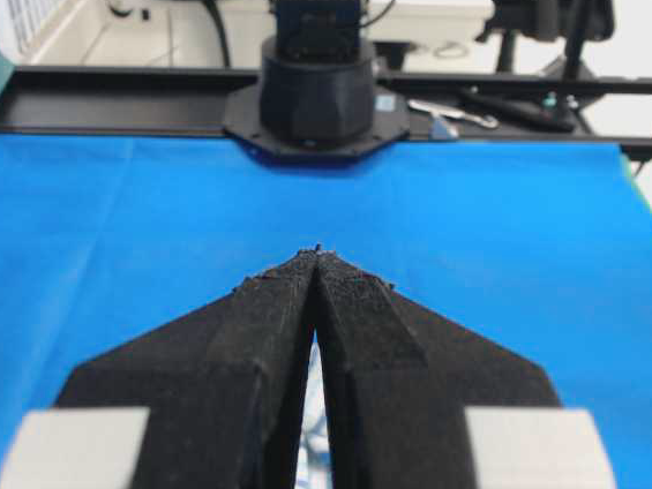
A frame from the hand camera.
Is the surface at x=425, y=75 or the surface at x=608, y=272 the nearer one?

the surface at x=608, y=272

How far back from the lens is the surface at x=426, y=167 in inches? A rough figure will do.

30 in

From the camera's point of view, is the surface at x=25, y=166 more than 10 in away?

yes

Tell me how far into the scene the surface at x=148, y=76 sits, measured from the camera. Give it in inches. A rough figure will do.

36 in

How far does the surface at x=477, y=114 lie from the point of view of this shot in inches? A rough figure will do.

35 in

dist the surface at x=25, y=166 to the surface at x=426, y=167 in inches? A rough figure will do.

16 in

What's the depth to the surface at x=406, y=204 in inches? A rough figure will do.

27 in

